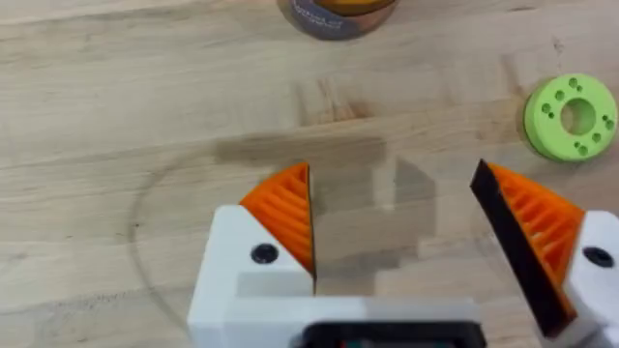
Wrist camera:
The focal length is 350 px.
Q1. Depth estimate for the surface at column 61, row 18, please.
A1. 10.4 in

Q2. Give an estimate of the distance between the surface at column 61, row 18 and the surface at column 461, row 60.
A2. 12.4 in

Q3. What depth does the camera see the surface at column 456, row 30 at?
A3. 11.4 in

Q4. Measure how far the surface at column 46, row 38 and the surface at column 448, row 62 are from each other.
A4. 12.3 in

